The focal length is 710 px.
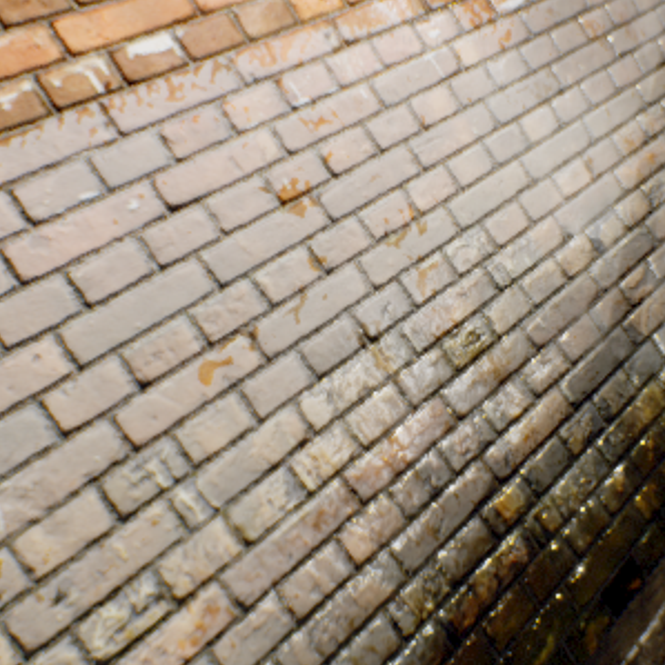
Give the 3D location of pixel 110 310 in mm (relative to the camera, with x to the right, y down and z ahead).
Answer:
(-421, -49, 1436)

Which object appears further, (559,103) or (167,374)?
(559,103)

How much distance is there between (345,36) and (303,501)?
113 cm

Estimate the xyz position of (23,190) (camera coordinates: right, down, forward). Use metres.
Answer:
(-0.58, -0.28, 1.41)

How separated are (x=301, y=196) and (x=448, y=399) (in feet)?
1.93

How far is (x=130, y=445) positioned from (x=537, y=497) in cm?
96

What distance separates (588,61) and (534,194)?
1.84 feet

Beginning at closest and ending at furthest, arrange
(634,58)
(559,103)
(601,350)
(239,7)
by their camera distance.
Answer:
(239,7) → (601,350) → (559,103) → (634,58)

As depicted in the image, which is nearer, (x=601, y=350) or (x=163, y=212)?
(x=163, y=212)

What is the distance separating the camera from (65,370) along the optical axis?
139 centimetres

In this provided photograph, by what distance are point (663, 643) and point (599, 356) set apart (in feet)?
2.34

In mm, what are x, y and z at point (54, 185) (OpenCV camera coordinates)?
(-530, -291, 1436)

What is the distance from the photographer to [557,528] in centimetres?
174

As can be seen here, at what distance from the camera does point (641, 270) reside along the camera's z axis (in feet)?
6.68

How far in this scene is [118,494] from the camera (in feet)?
4.55

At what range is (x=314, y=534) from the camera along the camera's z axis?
4.95 ft

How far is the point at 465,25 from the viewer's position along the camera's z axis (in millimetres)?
1940

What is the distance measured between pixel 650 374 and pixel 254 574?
123 centimetres

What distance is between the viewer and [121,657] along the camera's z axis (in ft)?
4.39

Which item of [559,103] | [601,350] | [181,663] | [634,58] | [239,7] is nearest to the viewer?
[181,663]

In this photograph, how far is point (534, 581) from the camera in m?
1.69

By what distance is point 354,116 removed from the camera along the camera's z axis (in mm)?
1737

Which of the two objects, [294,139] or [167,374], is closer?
[167,374]
